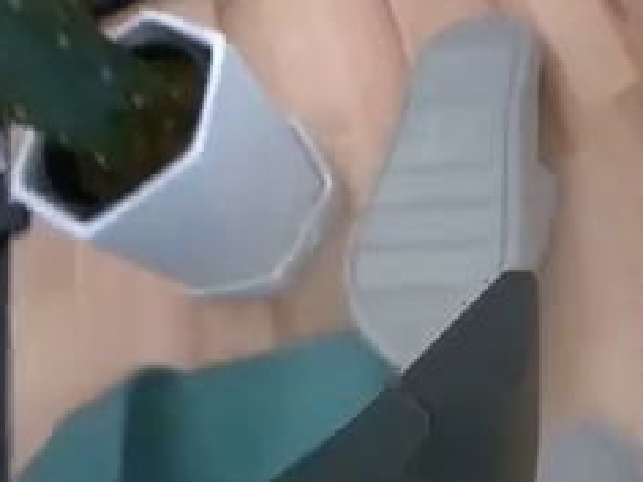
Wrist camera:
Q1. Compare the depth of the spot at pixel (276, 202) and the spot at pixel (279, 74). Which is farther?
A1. the spot at pixel (279, 74)

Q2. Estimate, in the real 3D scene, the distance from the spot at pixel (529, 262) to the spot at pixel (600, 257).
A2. about 6.5 cm

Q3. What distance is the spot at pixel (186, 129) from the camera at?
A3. about 51.3 cm

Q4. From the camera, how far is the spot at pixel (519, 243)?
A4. about 43.9 cm

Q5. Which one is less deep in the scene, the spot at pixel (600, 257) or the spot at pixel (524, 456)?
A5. the spot at pixel (524, 456)

